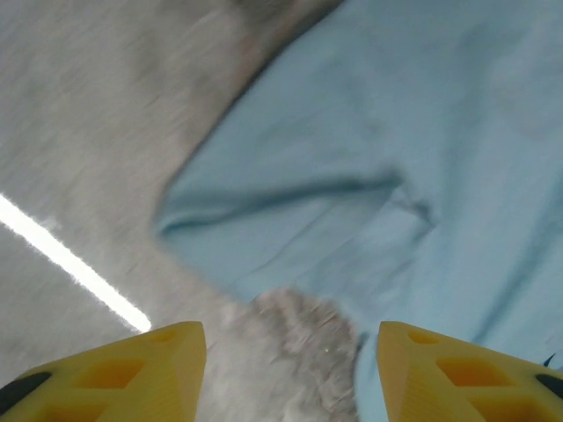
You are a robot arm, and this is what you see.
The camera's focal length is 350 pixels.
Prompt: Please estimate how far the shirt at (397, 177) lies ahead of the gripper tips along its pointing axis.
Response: Roughly 13.3 cm

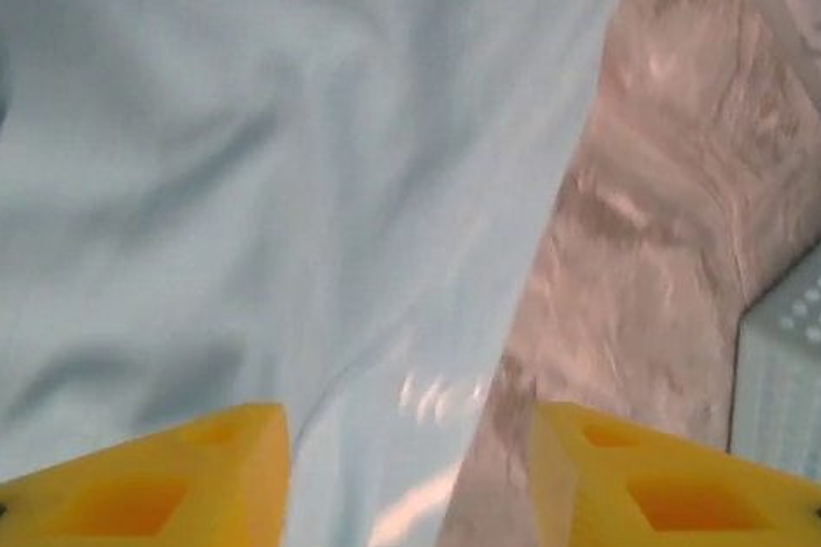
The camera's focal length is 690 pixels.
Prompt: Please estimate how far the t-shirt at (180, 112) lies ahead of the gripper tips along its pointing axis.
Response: Roughly 7.7 cm

